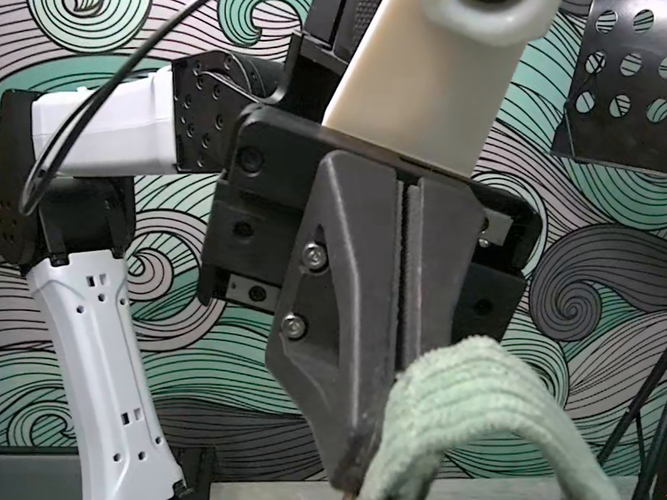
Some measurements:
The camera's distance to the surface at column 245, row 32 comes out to 26.6 inches.
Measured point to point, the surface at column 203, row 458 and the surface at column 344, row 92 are 26.9 inches apart.
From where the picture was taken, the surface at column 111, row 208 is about 17.1 inches away.
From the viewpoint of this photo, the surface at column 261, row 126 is 6.1 inches away.
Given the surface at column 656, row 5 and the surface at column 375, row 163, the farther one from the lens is the surface at column 656, row 5.
